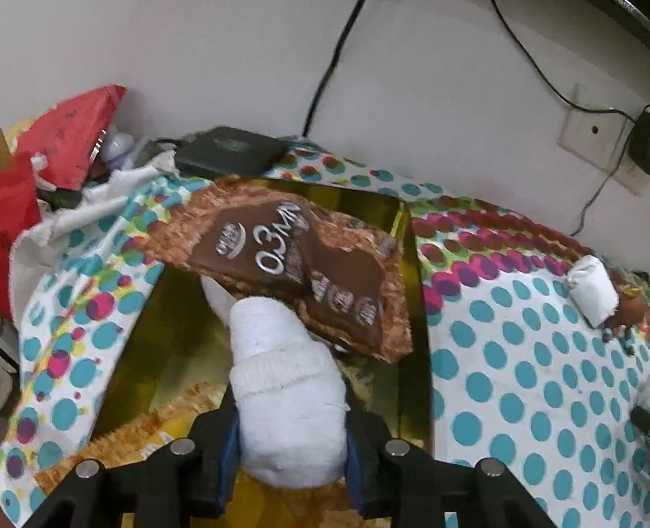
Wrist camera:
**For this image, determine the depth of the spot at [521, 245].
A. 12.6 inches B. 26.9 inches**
A

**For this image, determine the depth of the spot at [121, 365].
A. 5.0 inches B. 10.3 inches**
A

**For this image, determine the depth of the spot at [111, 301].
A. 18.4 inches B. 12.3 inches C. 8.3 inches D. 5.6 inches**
C

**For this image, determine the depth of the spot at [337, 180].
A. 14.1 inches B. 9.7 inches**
A

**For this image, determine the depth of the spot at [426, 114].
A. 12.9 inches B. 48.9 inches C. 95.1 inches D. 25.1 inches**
A

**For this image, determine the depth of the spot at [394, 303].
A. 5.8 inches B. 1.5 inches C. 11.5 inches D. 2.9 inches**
A

